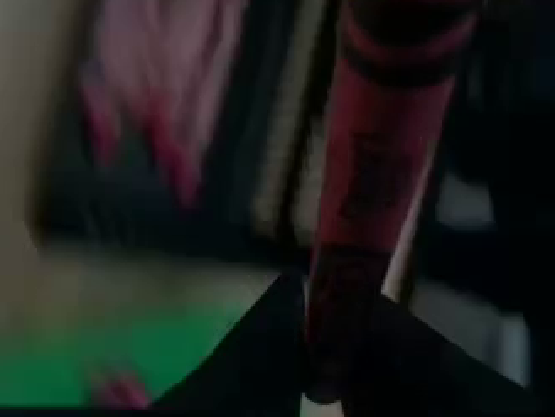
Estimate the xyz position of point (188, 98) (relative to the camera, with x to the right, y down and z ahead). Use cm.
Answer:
(-3.4, -4.2, 20.8)

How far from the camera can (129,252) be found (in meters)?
0.16

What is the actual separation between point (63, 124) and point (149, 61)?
0.04 m

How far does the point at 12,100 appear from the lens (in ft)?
0.58

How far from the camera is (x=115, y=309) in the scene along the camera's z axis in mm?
210

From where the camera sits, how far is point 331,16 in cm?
22.4

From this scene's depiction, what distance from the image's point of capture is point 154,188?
0.21 meters

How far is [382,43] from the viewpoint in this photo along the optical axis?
46 millimetres

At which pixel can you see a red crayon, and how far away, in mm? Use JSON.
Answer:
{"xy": [385, 134], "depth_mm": 52}

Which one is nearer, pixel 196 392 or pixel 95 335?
pixel 196 392

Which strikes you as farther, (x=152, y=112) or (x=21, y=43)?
(x=152, y=112)

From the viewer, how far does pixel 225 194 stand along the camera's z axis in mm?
230

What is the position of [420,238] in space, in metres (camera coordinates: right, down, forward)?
(0.084, 0.018, 0.323)

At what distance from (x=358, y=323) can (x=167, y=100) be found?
5.83 inches

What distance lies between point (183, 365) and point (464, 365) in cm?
18.0

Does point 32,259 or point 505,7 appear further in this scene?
point 505,7

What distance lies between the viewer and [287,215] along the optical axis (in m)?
0.22
